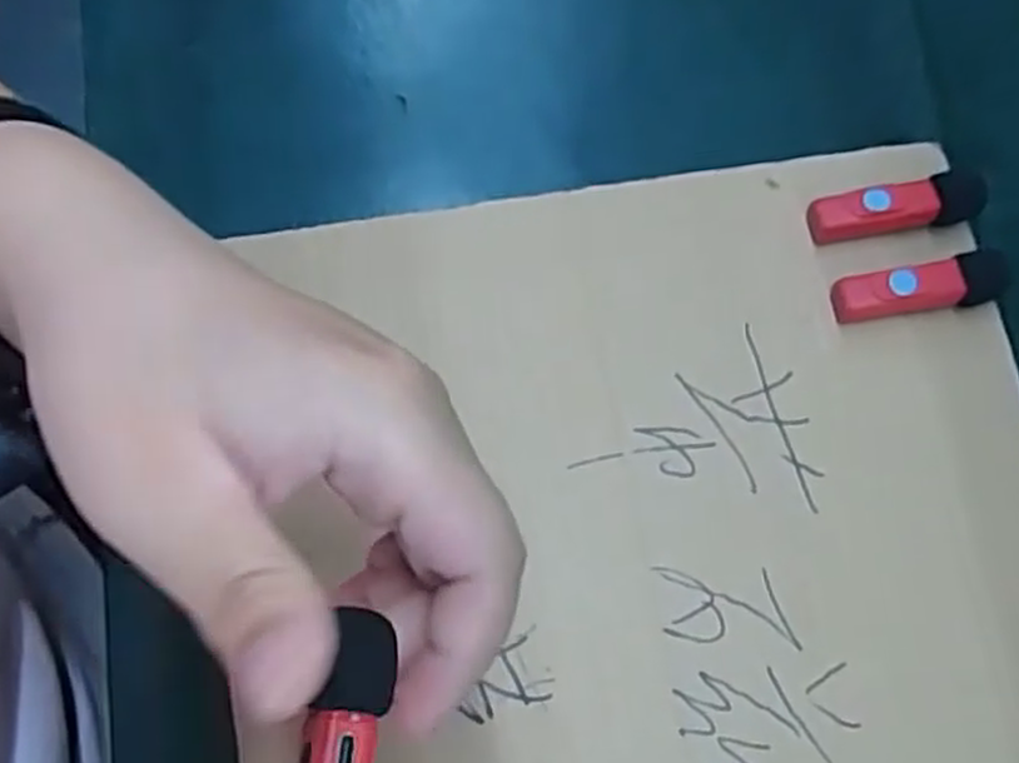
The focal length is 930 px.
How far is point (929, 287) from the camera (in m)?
0.34
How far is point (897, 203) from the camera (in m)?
0.34
